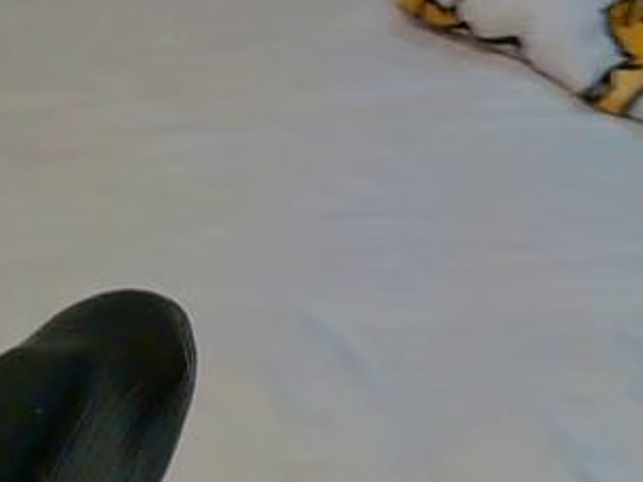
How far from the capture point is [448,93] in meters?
0.549

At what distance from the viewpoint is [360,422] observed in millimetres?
333

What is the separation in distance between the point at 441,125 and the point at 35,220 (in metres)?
0.243

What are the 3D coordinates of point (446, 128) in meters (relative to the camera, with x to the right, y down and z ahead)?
(0.075, -0.067, 0.513)

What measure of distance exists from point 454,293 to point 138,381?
1.013 ft

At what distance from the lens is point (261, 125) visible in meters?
0.563

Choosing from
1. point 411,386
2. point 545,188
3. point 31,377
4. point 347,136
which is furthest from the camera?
point 347,136

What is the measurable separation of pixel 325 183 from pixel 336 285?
0.096 m

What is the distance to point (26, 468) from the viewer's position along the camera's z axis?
0.066 metres

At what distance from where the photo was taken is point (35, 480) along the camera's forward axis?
6.6cm

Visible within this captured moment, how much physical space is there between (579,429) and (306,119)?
0.311m

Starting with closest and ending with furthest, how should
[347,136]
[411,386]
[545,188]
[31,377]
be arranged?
1. [31,377]
2. [411,386]
3. [545,188]
4. [347,136]

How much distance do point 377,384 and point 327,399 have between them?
0.020 meters

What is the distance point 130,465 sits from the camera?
0.084 m

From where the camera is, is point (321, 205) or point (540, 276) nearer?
point (540, 276)

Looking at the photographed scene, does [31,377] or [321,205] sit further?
[321,205]

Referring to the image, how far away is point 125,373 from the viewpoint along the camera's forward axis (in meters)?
0.084

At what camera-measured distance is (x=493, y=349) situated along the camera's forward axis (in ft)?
1.139

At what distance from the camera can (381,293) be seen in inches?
15.62

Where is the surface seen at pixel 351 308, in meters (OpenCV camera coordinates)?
(0.014, 0.031, 0.393)

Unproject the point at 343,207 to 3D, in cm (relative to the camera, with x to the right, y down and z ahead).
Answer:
(1.2, -1.7, 46.4)

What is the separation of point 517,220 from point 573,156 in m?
0.065
